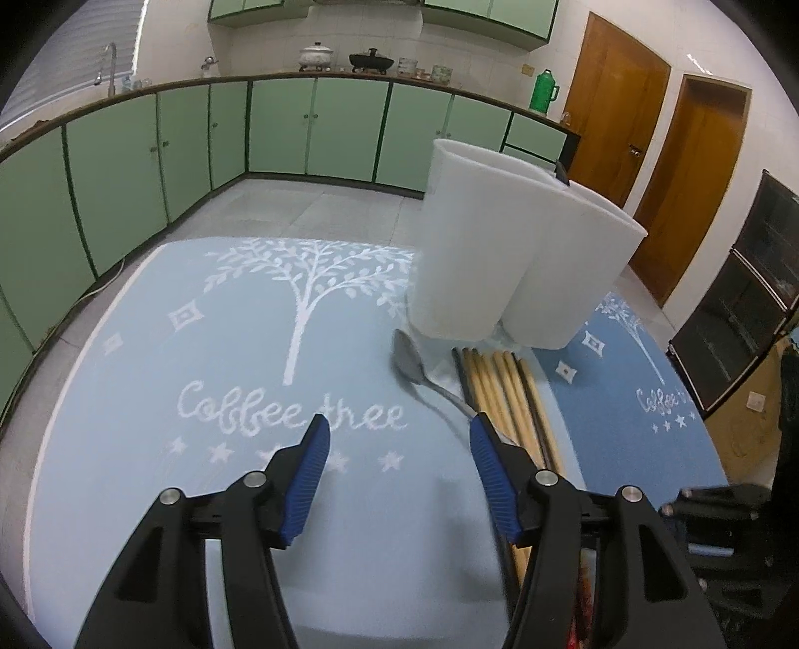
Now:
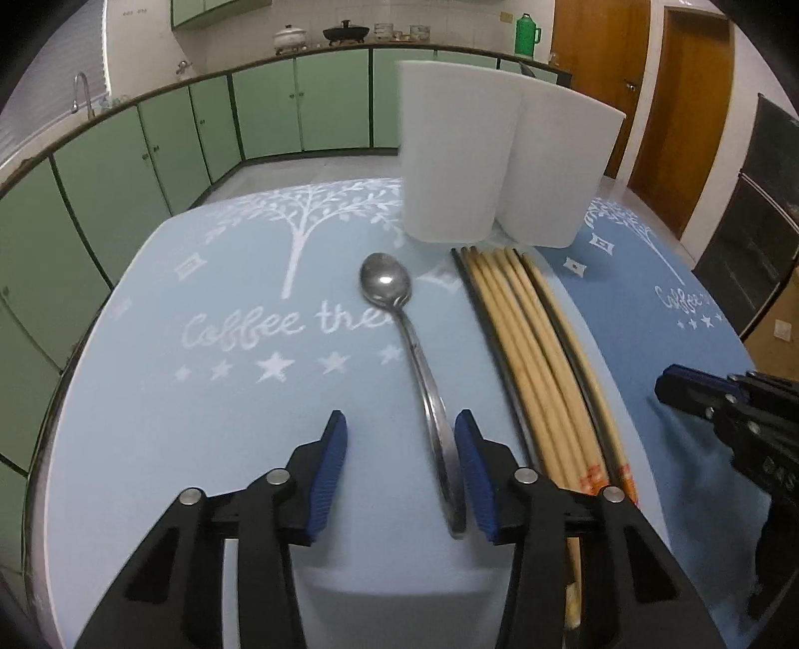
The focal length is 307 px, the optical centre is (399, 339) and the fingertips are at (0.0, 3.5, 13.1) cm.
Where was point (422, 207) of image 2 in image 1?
[434, 305]
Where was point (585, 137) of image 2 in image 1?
[604, 254]
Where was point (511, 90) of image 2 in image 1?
[544, 200]
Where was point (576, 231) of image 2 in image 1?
[573, 334]
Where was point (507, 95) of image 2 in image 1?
[540, 204]
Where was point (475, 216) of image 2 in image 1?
[483, 318]
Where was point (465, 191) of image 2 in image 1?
[479, 297]
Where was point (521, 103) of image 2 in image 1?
[551, 214]
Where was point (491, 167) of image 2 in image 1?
[510, 277]
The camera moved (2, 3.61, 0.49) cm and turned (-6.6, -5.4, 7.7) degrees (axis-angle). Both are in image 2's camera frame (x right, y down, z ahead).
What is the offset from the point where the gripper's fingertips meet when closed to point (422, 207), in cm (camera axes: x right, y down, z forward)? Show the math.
Match in image 1: (434, 305)
Lens distortion: too large to triangulate
Estimated depth ≈ 18.1 cm
Right of the camera ≈ 1.5 cm
Down from the camera ≈ -8.3 cm
Offset = (right, down, depth) - fingertips = (1.5, -8.3, 18.1) - (0.0, 3.5, 13.1) = (1.5, -11.8, 5.0) cm
Between the fingers? no
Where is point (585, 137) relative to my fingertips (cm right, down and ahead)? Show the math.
Match in image 1: (604, 254)
Lens distortion: too large to triangulate
Estimated depth ≈ 13.2 cm
Right of the camera ≈ 11.5 cm
Down from the camera ≈ -12.5 cm
Offset = (right, down, depth) - fingertips = (11.5, -12.5, 13.2) - (0.0, 3.5, 13.1) = (11.5, -16.0, 0.1) cm
Between the fingers? no
